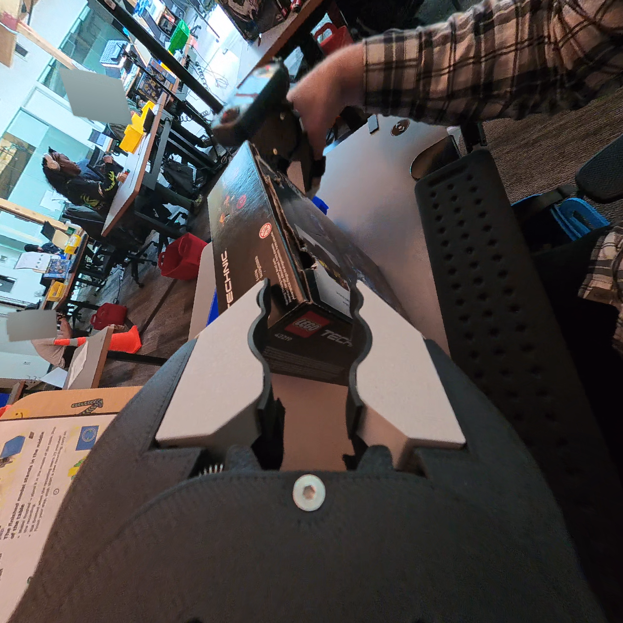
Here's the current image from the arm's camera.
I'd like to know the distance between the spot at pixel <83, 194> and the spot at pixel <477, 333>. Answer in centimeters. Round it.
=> 335 cm
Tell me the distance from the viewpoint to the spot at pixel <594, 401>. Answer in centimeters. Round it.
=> 29 cm
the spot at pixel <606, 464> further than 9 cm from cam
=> Yes
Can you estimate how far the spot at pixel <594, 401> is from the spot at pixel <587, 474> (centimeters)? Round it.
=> 12 cm
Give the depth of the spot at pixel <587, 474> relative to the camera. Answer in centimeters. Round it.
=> 21 cm
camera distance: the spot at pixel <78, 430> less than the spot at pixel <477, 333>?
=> No
